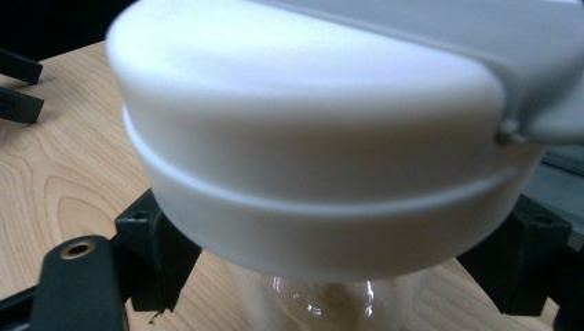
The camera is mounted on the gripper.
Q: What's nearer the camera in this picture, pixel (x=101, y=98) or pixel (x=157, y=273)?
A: pixel (x=157, y=273)
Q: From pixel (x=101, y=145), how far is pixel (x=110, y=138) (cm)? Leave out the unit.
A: 0.9
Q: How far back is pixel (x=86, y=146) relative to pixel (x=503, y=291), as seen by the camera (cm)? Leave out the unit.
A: 15.4
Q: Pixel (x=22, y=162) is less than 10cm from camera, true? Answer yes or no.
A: no
